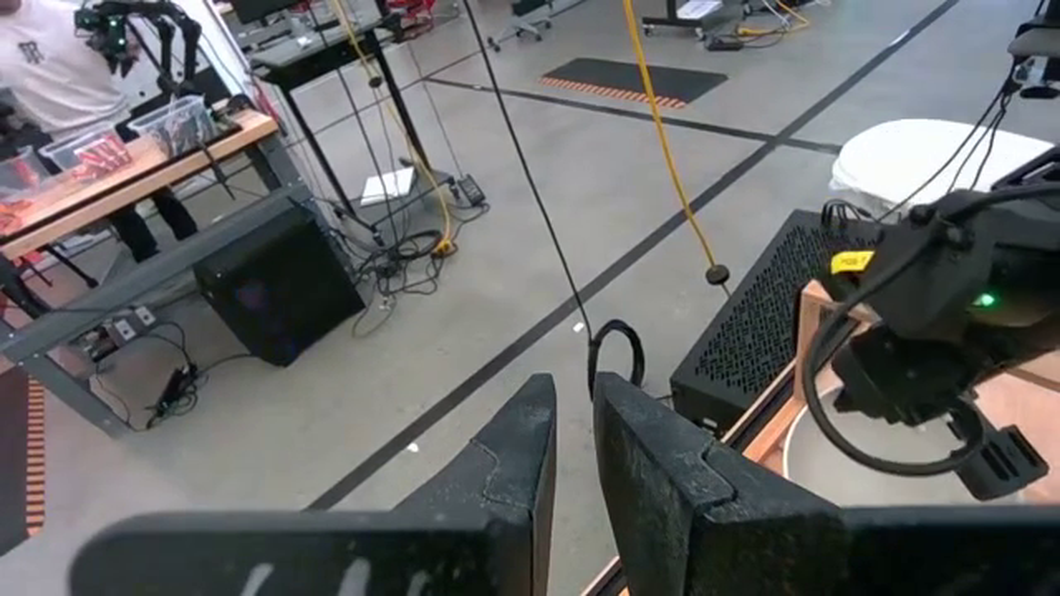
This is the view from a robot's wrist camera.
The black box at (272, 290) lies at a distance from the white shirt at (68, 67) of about 1.18 m.
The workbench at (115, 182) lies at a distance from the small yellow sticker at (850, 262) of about 2.31 m.
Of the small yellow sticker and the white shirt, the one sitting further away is the white shirt.
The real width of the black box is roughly 0.50 m.
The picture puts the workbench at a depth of 1.88 m.
